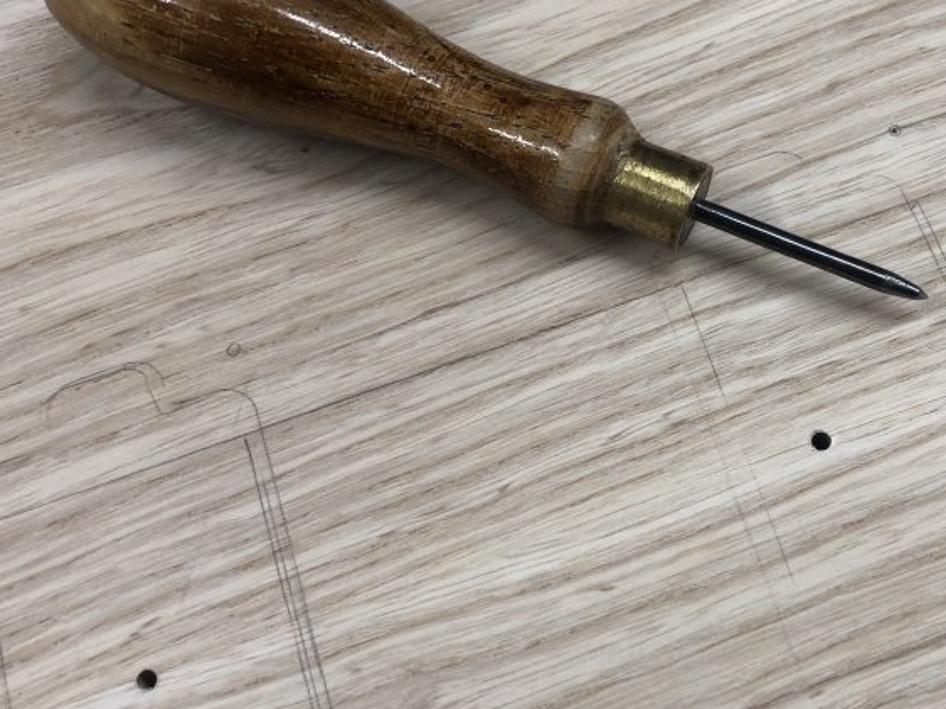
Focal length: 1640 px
Could you estimate how far the metal shaft at pixel 803,250 is from the camera? (Unit: inches) Answer in a sentence.
The photo places the metal shaft at pixel 803,250 at a depth of 9.0 inches.
Based on this photo, what's the distance between the metal shaft at pixel 803,250 and the brass ferrule at pixel 653,192? (Unit: inches) Answer in a sentence.
The Euclidean distance from the metal shaft at pixel 803,250 to the brass ferrule at pixel 653,192 measures 0.9 inches.
What's the depth of the brass ferrule at pixel 653,192 in this frame? (Unit: inches) Answer in a sentence.
Relative to the camera, the brass ferrule at pixel 653,192 sits at a depth of 8.9 inches.
Work out how far pixel 500,612 is from the camera's viewpoint. (Unit: inches) Tell me briefly.
The distance between the lens and pixel 500,612 is 8.7 inches.
